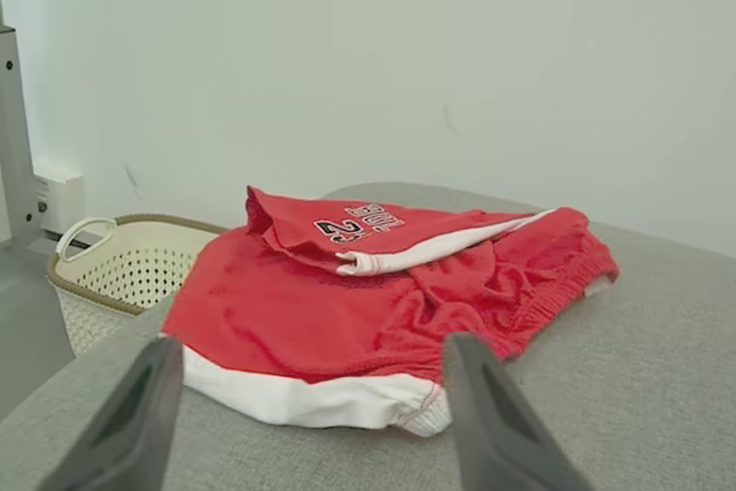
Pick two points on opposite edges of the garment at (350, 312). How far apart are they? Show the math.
True size ≈ 19.2 cm
Edge pixels: (175, 302), (545, 325)
Size in pixels = √((545 - 175)² + (325 - 302)²) = 371 px
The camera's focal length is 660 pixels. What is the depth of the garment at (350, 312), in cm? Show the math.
Distance = focal length · true size / size in pixels = 660 · 19.2 / 371 = 34.2 cm
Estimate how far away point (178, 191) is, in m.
0.905
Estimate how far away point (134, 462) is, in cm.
8.4
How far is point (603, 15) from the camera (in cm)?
61.2
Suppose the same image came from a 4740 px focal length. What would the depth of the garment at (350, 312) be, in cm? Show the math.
Distance = focal length · true size / size in pixels = 4740 · 19.2 / 371 = 245.3 cm
